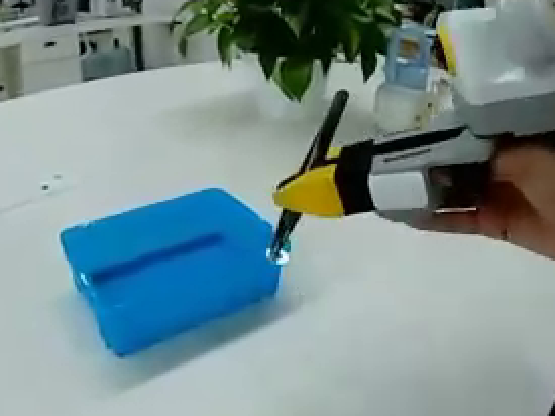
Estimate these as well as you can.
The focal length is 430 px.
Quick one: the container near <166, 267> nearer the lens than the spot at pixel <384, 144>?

No

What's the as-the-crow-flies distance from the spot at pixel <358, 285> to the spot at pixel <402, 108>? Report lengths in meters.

0.45 m

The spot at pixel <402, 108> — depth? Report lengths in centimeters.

74 cm

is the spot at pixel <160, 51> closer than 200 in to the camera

Yes

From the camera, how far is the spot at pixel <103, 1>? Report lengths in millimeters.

2800 mm

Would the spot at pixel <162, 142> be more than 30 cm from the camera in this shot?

Yes

